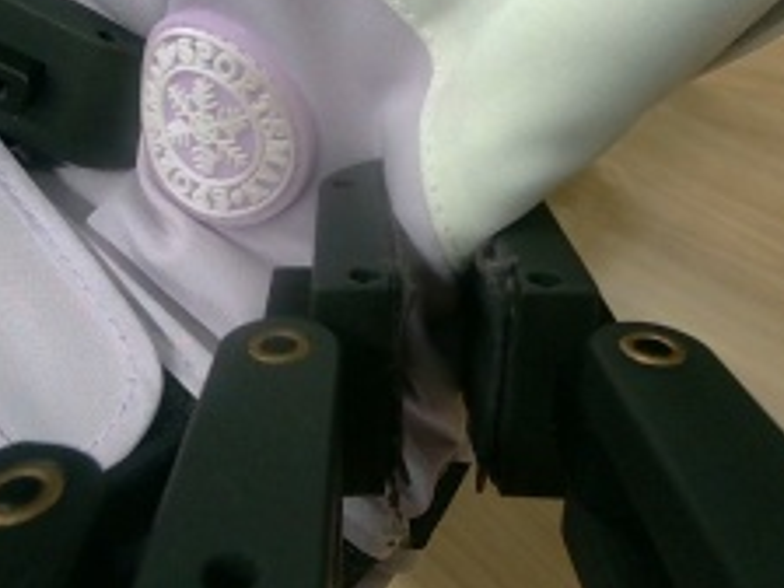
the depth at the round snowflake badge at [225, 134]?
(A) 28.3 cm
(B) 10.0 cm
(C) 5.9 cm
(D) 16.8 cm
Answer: (B) 10.0 cm
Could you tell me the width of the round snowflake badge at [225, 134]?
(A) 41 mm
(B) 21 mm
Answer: (B) 21 mm
